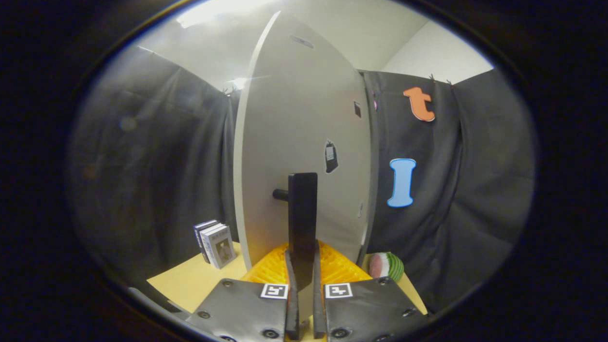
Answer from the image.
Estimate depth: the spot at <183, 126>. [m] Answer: 0.701
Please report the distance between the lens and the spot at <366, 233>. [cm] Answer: 39.2
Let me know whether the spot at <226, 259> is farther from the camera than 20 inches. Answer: Yes
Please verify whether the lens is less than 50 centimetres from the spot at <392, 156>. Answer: No
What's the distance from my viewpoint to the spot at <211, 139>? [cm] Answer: 92.6
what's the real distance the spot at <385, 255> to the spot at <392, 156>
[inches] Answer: 24.1
